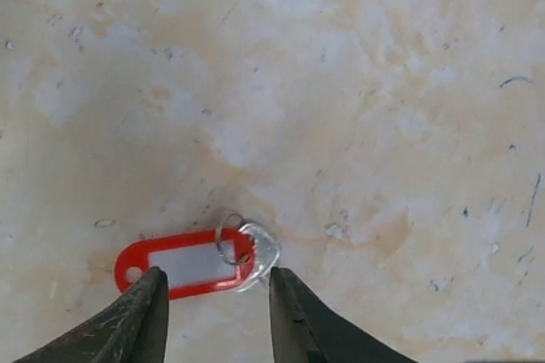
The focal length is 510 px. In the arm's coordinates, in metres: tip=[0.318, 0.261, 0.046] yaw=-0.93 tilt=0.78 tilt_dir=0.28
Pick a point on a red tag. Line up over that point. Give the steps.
Red tag: pixel (190, 258)
Where the gripper would land: (195, 252)
Error right in the picture ≈ -0.003 m
Error up in the picture ≈ -0.002 m
Picture right, in the arm's axes = (cos(yaw), sin(yaw)) = (cos(-0.93), sin(-0.93)) = (0.598, -0.802)
Picture up, in the arm's axes = (-sin(yaw), cos(yaw)) = (0.802, 0.598)
Move = error right * picture right + error up * picture up = -0.003 * (0.598, -0.802) + (-0.002) * (0.802, 0.598) = (-0.003, 0.001) m
New position = tip + move = (0.318, 0.261) + (-0.003, 0.001) = (0.315, 0.262) m
Length of the move = sqrt((-0.003)^2 + 0.001^2) = 0.003 m
Lined up to begin with (within 0.02 m)? 0.003 < 0.02, so yes
